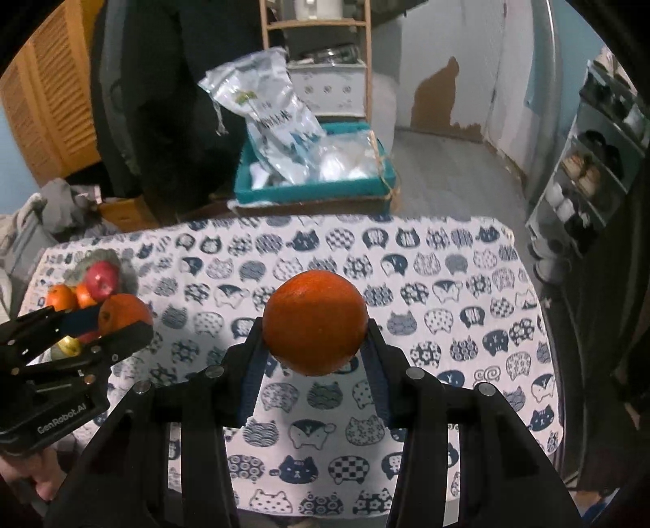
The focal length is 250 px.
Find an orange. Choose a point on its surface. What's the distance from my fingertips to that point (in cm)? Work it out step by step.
Where the fingertips would meet: pixel (316, 332), depth ≈ 12.9 cm
Orange: pixel (315, 321), depth ≈ 9.3 cm
Ahead = object depth - fingertip depth = 9.3 - 12.9 = -3.6 cm
Right of the fingertips ≈ -0.1 cm
Down from the fingertips ≈ -1.4 cm
Distance = √(ahead² + right² + down²) = √((-3.6)² + (-0.1)² + (-1.4)²) = 3.9 cm
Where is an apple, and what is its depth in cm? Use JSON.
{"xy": [102, 275], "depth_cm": 28.2}
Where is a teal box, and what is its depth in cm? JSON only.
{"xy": [369, 186], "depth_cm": 50.3}
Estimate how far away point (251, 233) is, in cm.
38.2
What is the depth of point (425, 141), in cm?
134.7
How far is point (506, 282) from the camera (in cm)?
29.5
